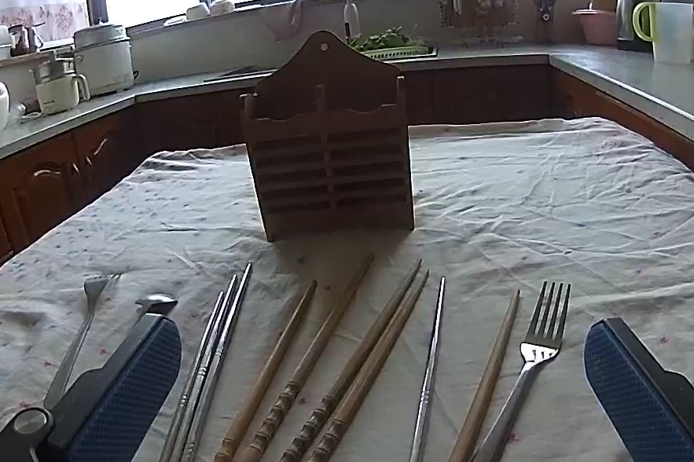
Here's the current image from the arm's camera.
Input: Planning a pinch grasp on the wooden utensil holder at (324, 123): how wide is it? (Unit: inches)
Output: 5.7 in
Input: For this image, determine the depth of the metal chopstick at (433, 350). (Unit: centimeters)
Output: 27.6 cm
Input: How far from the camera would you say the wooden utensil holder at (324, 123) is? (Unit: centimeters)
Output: 41.7 cm
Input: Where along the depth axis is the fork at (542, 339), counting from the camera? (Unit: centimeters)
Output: 27.2 cm
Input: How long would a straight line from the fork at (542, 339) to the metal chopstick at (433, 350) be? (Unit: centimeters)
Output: 6.7 cm
